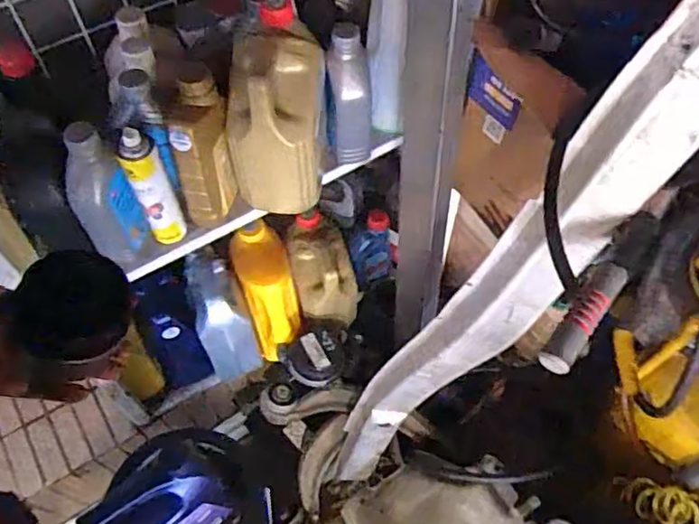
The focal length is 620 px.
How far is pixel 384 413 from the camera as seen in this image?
1170 mm

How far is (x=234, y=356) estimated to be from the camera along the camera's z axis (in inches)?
51.39

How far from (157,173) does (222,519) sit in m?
0.668

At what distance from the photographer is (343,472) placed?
1.301 meters

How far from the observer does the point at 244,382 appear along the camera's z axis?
1513 millimetres

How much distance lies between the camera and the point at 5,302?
0.524 metres

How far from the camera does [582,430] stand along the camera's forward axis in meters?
1.331

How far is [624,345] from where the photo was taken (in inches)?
44.47

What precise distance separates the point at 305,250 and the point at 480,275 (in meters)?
0.539

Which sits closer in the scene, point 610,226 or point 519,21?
point 610,226

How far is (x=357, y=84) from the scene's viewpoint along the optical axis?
913 mm

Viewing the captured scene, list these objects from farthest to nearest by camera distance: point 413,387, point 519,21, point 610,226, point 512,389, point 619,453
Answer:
point 512,389, point 619,453, point 413,387, point 519,21, point 610,226

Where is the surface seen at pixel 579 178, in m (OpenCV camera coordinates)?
(0.248, -0.090, 0.671)

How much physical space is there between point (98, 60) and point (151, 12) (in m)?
0.110

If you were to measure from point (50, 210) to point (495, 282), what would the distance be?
0.613m

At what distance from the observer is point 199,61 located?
89.6 cm

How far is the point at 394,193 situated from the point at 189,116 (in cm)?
60.4

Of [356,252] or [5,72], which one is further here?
[356,252]

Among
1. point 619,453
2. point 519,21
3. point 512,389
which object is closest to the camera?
point 519,21

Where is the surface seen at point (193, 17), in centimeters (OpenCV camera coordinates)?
(-23.7, -37.2, 94.6)

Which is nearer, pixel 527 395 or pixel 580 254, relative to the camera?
pixel 580 254

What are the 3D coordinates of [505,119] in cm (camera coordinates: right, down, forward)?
(22.1, -20.1, 88.0)

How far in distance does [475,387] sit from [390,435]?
295mm
